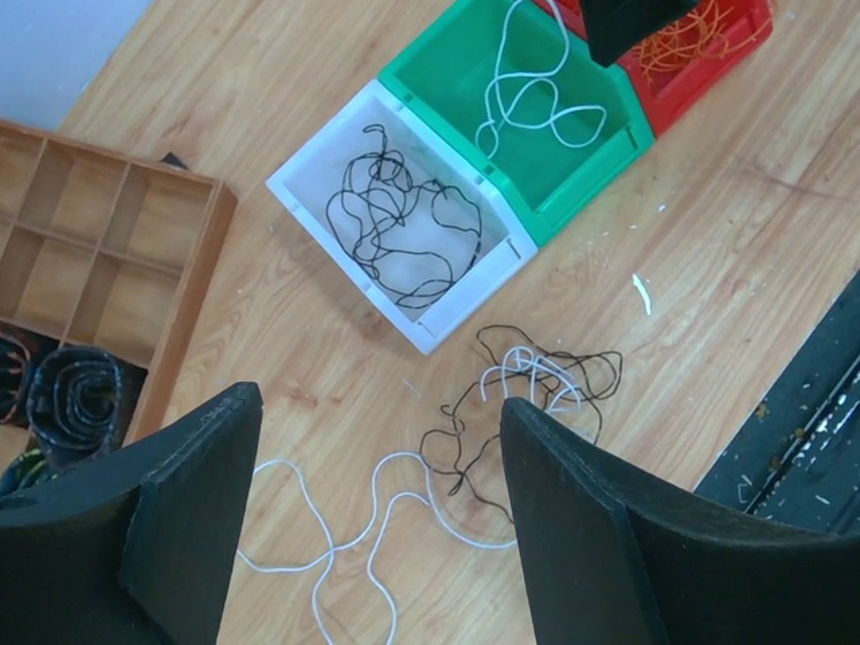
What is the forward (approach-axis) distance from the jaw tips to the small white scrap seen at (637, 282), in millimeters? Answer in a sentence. Along the tool axis, the small white scrap seen at (637, 282) sits beyond the tool tip by 240 mm.
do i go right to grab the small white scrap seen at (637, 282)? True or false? True
